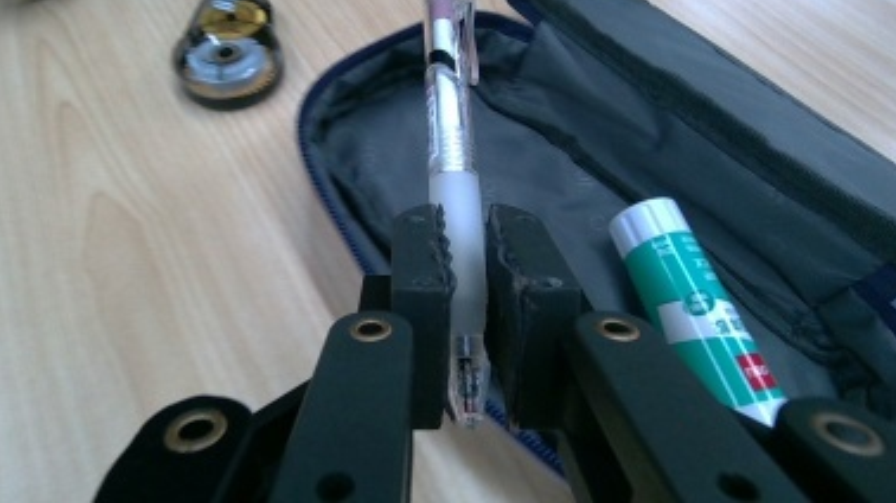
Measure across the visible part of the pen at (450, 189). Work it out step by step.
True span ≈ 1.0 cm
Opposite edges: (429, 190), (477, 188)
Span in the image = sqrt((477 - 429)^2 + (190 - 188)^2) = 48 px
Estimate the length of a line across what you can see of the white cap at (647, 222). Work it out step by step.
True span ≈ 2.3 cm
Opposite edges: (612, 237), (678, 211)
Span in the image = sqrt((678 - 612)^2 + (237 - 211)^2) = 71 px
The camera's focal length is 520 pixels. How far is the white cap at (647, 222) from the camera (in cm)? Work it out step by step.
Distance from the camera = focal length * true span / span in the image = 520 * 2.3 / 71 = 16.8 cm
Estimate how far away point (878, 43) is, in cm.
29.0
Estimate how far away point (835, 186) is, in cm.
15.8
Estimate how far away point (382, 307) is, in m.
0.08
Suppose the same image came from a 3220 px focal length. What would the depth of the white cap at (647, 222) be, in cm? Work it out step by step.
Distance from the camera = focal length * true span / span in the image = 3220 * 2.3 / 71 = 104.3 cm
